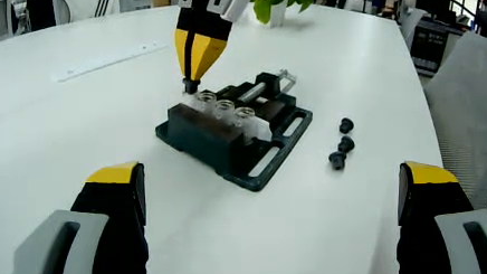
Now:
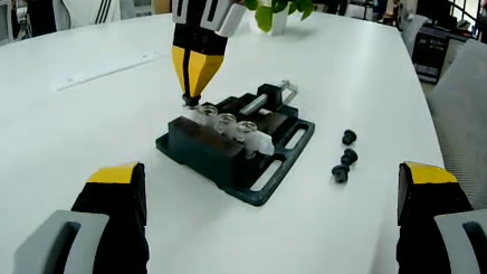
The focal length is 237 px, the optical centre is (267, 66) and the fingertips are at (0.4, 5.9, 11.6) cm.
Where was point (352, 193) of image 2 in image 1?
[349, 180]
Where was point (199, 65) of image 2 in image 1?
[201, 49]
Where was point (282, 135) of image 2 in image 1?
[280, 123]
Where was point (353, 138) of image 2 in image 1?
[350, 126]
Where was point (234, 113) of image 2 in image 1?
[232, 100]
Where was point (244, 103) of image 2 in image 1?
[242, 91]
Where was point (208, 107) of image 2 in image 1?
[207, 94]
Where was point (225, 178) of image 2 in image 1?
[223, 164]
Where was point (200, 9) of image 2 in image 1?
out of view
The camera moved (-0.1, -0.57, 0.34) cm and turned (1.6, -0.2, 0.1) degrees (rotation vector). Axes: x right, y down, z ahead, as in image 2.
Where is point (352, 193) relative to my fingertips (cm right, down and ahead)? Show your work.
Match in image 1: (349, 180)
Lens distortion: too large to triangulate
Estimated depth ~ 19.5 cm
Right of the camera ~ 8.2 cm
Down from the camera ~ 12.3 cm
From the fingertips = (right, down, depth) - fingertips = (8.2, 12.3, 19.5) - (0.4, 5.9, 11.6) = (7.8, 6.4, 7.9) cm
Is that point where the fingertips would close? no
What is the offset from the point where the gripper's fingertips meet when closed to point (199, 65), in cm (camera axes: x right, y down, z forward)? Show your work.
Match in image 1: (201, 49)
Lens distortion: small
Corrected for the turn = (201, 49) rotated by (-1.6, 0.2, -0.1) degrees = (202, 56)
Disparity in y = 56 - 65 = -9 px, too small to triangulate
Estimated depth ~ 20.3 cm
Right of the camera ~ -6.0 cm
Down from the camera ~ -0.1 cm
From the fingertips = (right, down, depth) - fingertips = (-6.0, -0.1, 20.3) - (0.4, 5.9, 11.6) = (-6.4, -6.0, 8.7) cm
Is that point where the fingertips would close? no
